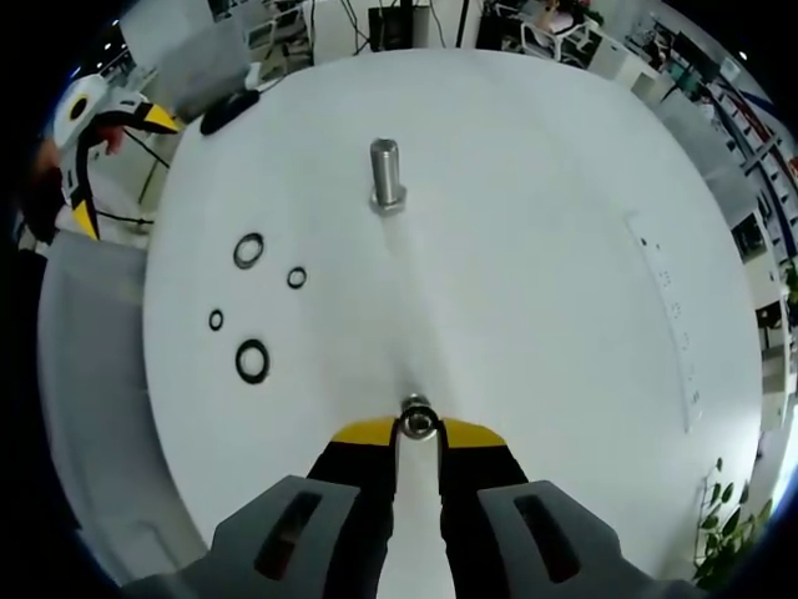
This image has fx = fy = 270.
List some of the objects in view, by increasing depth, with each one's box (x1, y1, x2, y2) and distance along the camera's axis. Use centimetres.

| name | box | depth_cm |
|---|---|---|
| silver metal bolt | [400, 394, 436, 441] | 11.8 |
| silver metal bolt | [370, 139, 406, 216] | 19.3 |

